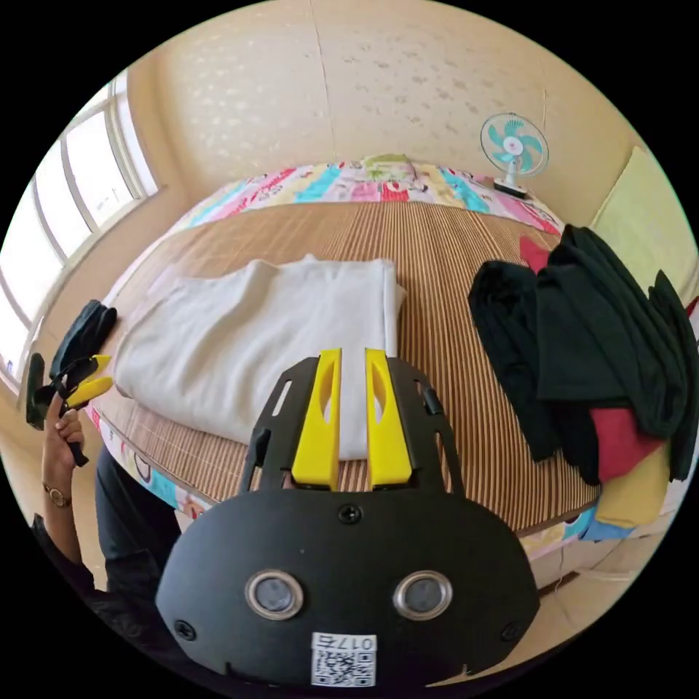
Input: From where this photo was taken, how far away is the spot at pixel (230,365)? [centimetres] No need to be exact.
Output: 25 cm
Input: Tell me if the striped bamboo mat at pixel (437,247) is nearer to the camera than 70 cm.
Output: Yes
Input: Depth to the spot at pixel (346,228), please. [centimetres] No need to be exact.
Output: 46 cm
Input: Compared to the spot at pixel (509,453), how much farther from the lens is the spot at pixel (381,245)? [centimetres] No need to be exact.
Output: 22 cm
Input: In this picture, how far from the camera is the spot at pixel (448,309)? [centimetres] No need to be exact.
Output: 30 cm
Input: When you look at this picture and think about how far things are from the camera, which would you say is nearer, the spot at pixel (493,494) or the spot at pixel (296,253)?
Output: The spot at pixel (493,494)
